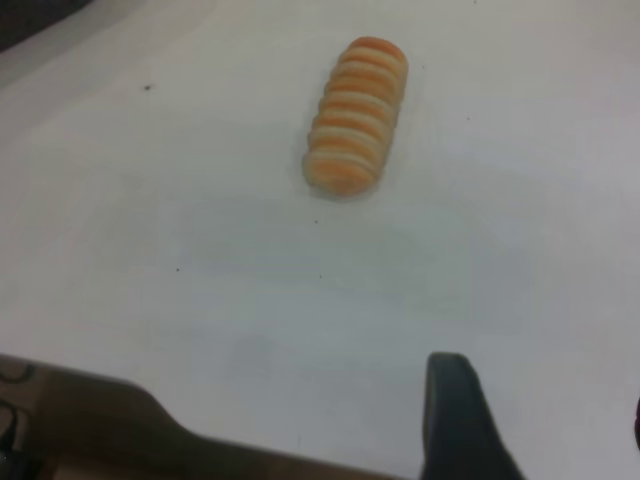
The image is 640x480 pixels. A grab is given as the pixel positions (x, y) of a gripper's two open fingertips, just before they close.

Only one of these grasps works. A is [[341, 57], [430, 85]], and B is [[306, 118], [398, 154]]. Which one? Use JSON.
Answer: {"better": "B", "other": "off_balance"}

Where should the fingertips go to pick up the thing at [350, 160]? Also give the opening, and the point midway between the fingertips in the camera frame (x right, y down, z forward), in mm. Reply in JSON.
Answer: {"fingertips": [[305, 110], [405, 135]], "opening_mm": 84, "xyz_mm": [33, -99, 494]}

